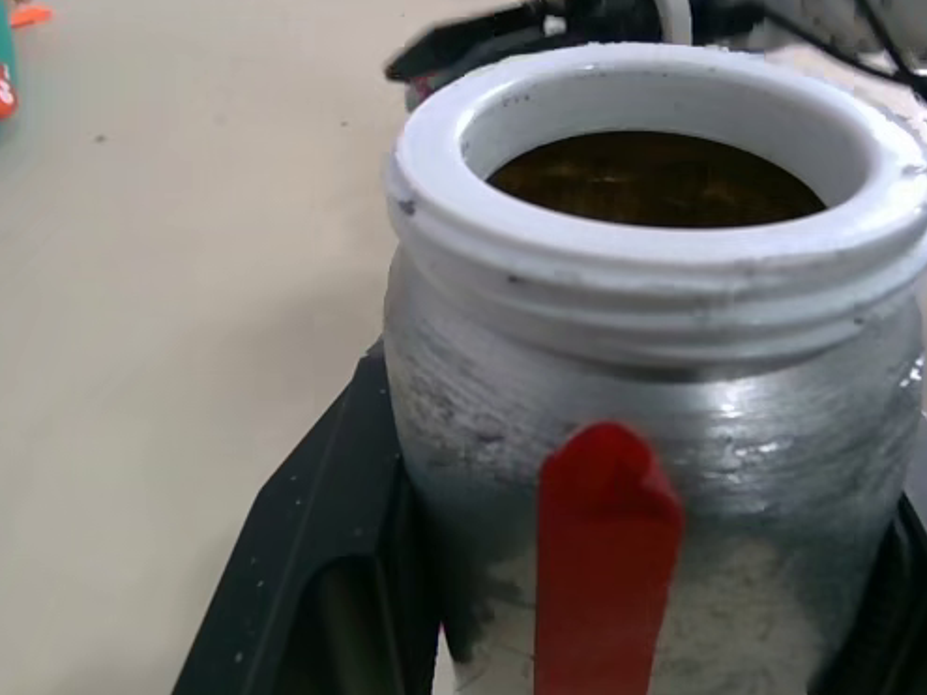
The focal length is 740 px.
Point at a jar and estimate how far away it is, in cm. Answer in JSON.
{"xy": [755, 351], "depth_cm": 5.3}
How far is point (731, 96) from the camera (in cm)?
6.9
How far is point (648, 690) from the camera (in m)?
0.062
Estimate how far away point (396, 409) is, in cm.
6.3
